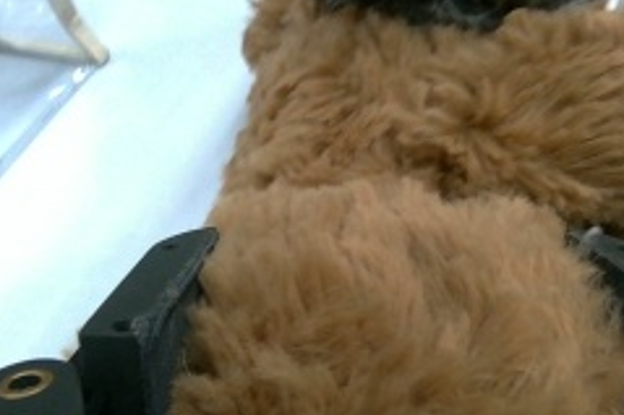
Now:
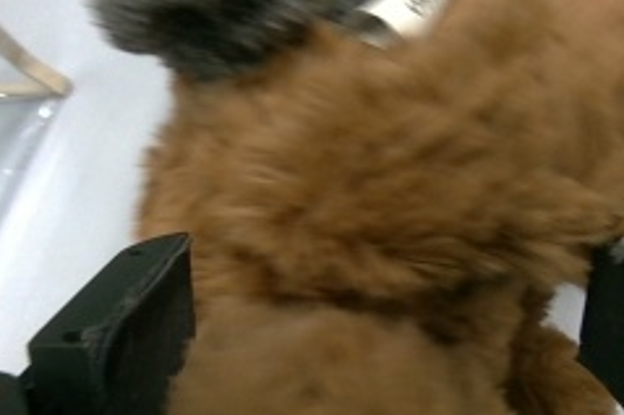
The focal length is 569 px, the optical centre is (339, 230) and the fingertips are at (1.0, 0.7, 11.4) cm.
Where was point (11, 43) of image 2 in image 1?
[68, 0]
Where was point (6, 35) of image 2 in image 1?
out of view
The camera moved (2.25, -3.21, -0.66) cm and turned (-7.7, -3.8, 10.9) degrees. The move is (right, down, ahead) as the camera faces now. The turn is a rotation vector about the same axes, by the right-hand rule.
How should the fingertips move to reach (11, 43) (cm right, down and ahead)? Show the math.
In image 1: (68, 0)
Lens distortion: small
With the camera's turn undone = (68, 0) rotated by (7.7, 3.8, -10.9) degrees = (52, -30)
Parallax in y = -30 - 43 = -73 px
Pixels from centre = -30 - 230 = -260 px
Depth = (focal length * move down - pixels from centre * move ahead) / parallax = (569 * (-3.21) - (-260) * (-0.66)) / (-73) = (-1826.49 - 171.6) / (-73) = -1998.09 / (-73) = 27.4 cm
Right of the camera ≈ -16.0 cm
Down from the camera ≈ -9.1 cm
Offset = (right, down, depth) - fingertips = (-16.0, -9.1, 27.4) - (1.0, 0.7, 11.4) = (-17.0, -9.8, 16.0) cm
Would closing now pinch that exact spot? no
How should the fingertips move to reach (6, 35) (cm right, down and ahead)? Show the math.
In image 1: out of view, so can't triangulate
Depth by eye ≈ 26.9 cm
Right of the camera ≈ -15.9 cm
Down from the camera ≈ -9.3 cm
Offset = (right, down, depth) - fingertips = (-15.9, -9.3, 26.9) - (1.0, 0.7, 11.4) = (-16.9, -10.0, 15.5) cm
Would closing now pinch that exact spot? no
